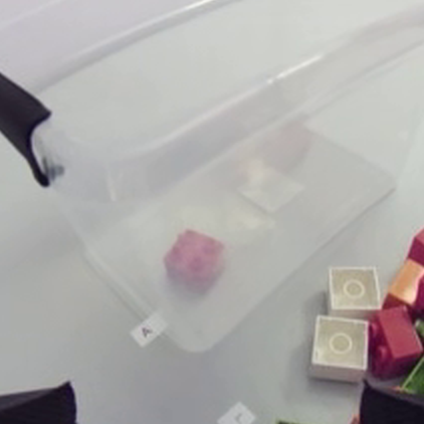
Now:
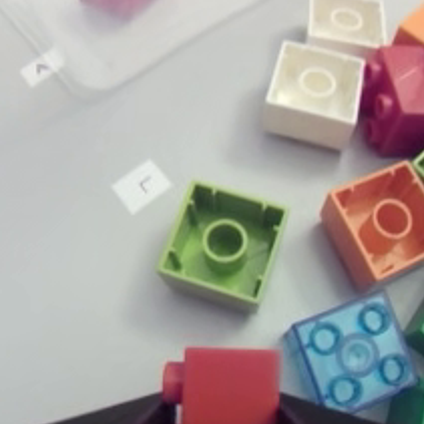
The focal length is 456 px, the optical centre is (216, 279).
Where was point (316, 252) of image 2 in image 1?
out of view
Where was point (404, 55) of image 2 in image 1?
[392, 315]
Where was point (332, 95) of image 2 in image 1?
[350, 351]
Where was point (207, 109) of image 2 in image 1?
[271, 363]
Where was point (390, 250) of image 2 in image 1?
out of view
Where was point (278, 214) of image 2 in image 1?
out of view
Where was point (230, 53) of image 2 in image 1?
[279, 319]
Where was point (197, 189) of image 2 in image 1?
out of view
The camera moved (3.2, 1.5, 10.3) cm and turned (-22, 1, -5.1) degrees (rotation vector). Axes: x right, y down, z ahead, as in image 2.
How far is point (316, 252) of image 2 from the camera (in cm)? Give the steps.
In image 1: out of view, so can't triangulate
Depth by eye ≈ 15.5 cm
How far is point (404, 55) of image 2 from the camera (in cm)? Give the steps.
In image 1: (392, 315)
Lens distortion: too large to triangulate
Depth by eye ≈ 13.9 cm
